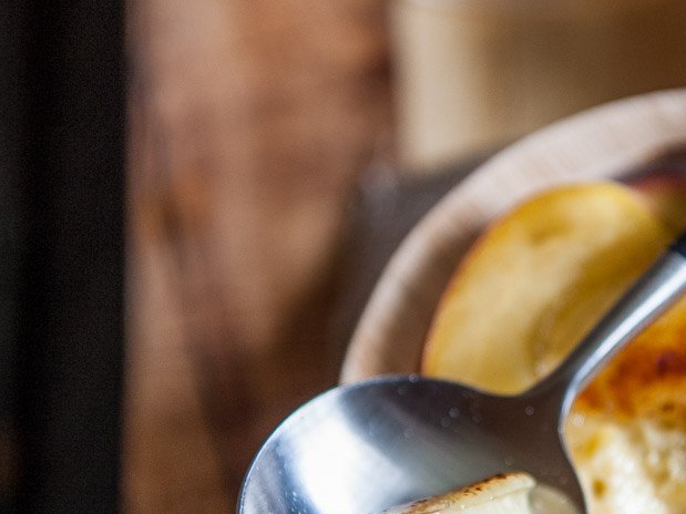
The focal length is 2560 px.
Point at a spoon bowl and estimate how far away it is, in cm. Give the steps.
Location: (407, 469)
Edge pixels: (241, 492), (571, 462)
Apparent size = sqrt((571 - 241)^2 + (492 - 462)^2) = 331 px
Actual size: about 3.5 cm
Distance from the camera = focal length * actual size / apparent size = 2560 * 3.5 / 331 = 27.1 cm
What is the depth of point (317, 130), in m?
0.338
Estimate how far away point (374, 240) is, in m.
0.320
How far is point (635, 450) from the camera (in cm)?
27.4
